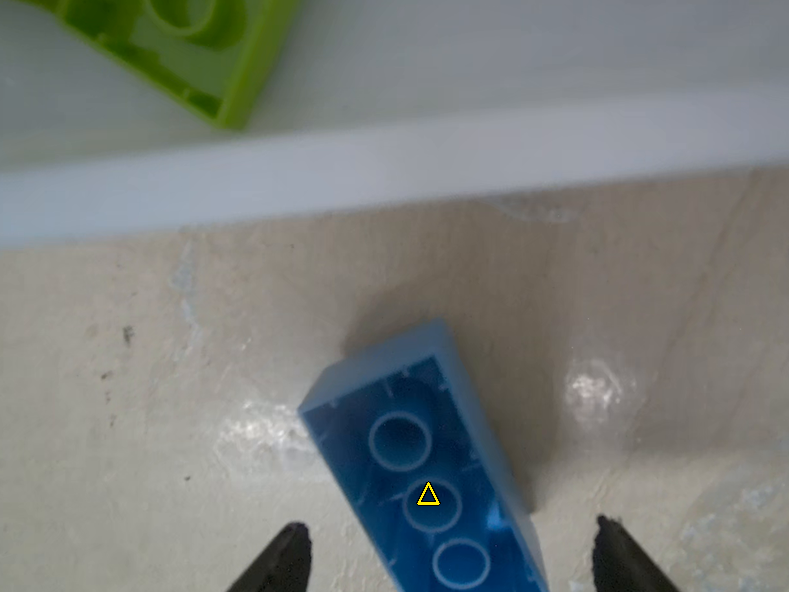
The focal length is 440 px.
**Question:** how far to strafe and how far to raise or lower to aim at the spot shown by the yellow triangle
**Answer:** Left by 0.2 in; up by 0.3 in

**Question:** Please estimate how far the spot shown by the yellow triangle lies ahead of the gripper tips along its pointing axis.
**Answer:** 0.3 in

